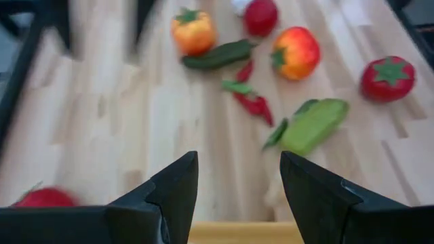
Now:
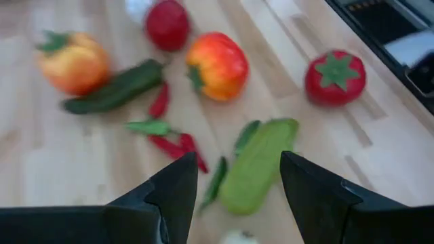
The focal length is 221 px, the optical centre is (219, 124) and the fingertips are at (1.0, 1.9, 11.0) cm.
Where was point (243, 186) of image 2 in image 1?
[299, 136]
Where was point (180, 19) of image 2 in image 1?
[272, 14]
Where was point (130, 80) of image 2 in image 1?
[229, 51]
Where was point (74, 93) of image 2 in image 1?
[189, 53]
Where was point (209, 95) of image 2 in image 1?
[286, 72]
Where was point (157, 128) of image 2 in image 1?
[241, 88]
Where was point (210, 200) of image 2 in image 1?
[273, 142]
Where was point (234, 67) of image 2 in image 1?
[309, 55]
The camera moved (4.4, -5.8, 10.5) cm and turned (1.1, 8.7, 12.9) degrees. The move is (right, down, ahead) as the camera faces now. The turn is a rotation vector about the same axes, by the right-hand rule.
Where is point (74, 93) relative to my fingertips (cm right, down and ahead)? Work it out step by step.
Match in image 1: (189, 53)
Lens distortion: small
With the camera's turn undone = (189, 53) rotated by (-1.1, -8.7, -12.9) degrees = (139, 68)
Disparity in x = 139 − 74 = 65 px
Pixels from centre = 139 − 219 = -80 px
Depth = (focal length × move right − pixels from centre × move ahead) / disparity = (221 × 4.4 − (-80) × 10.5) / 65 = (972.4 − (-840)) / 65 = 1812.4 / 65 = 27.9 cm
Right of the camera ≈ -18.5 cm
Down from the camera ≈ -3.9 cm
From the fingertips = (right, down, depth) − fingertips = (-18.5, -3.9, 27.9) − (1.0, 1.9, 11.0) = (-19.5, -5.8, 16.9) cm
Between the fingers? no
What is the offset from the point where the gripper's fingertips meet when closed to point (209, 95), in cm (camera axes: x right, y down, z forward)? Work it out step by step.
Match in image 1: (286, 72)
Lens distortion: small
With the camera's turn undone = (286, 72) rotated by (-1.1, -8.7, -12.9) degrees = (239, 68)
Disparity in x = 239 − 209 = 30 px
Pixels from centre = 239 − 219 = 20 px
Depth = (focal length × move right − pixels from centre × move ahead) / disparity = (221 × 4.4 − 20 × 10.5) / 30 = (972.4 − 210) / 30 = 762.4 / 30 = 25.4 cm
Right of the camera = (x − centre x) × depth / focal length = (209 − 219) × 25.4 / 221 = -1.1 cm
Down from the camera = (y − centre y) × depth / focal length = (95 − 124) × 25.4 / 221 = -3.3 cm
From the fingertips = (right, down, depth) − fingertips = (-1.1, -3.3, 25.4) − (1.0, 1.9, 11.0) = (-2.1, -5.2, 14.4) cm
Between the fingers? no
